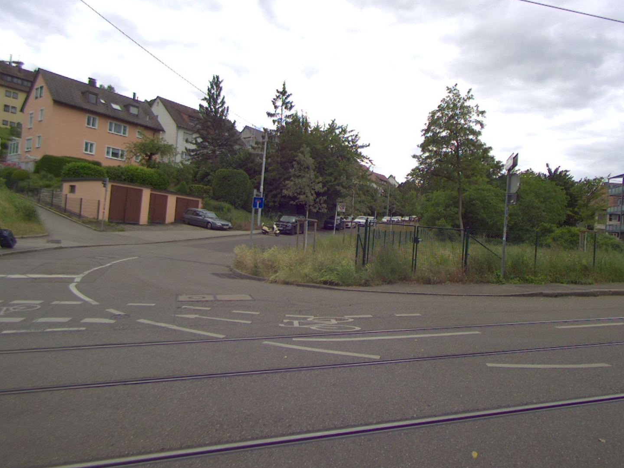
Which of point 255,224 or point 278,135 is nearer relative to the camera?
point 255,224

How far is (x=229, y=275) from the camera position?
13013 millimetres

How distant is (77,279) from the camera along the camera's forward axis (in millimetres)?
10167

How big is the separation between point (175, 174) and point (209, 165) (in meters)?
4.36

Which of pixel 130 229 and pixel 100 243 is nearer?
pixel 100 243

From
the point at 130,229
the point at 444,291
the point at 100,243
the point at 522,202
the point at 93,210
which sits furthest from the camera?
the point at 522,202

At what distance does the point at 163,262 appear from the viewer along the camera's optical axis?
1448 cm

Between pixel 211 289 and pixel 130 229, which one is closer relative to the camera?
pixel 211 289

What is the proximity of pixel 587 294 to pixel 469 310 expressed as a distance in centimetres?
491

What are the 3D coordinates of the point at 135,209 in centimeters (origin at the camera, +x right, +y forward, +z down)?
(-1305, 3166, -177)

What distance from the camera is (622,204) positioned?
2694 inches

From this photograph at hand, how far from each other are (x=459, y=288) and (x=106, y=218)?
25045mm

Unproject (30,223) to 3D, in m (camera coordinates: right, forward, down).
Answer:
(-13.29, 20.28, -0.46)

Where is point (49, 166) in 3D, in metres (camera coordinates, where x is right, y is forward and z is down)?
(-25.17, 41.08, -6.27)

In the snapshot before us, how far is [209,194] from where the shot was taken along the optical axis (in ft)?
135

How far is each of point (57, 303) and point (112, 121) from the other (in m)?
47.6

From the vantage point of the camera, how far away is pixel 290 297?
8971 millimetres

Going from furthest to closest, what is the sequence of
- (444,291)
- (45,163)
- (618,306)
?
(45,163), (444,291), (618,306)

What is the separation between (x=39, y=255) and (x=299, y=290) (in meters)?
9.04

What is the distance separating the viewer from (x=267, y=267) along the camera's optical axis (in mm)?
13342

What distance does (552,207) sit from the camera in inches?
2577

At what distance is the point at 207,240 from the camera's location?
24.7m

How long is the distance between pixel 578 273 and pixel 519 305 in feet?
21.1
